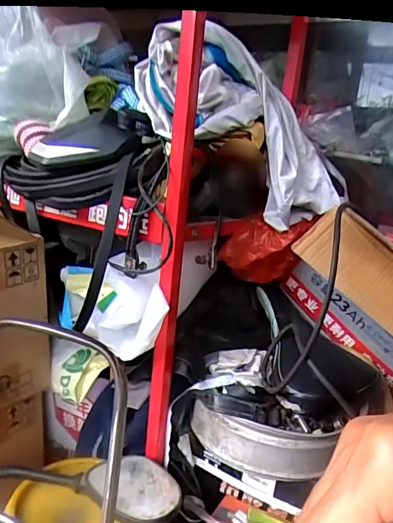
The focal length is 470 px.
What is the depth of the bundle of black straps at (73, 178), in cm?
65.4
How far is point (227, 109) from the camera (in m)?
0.557
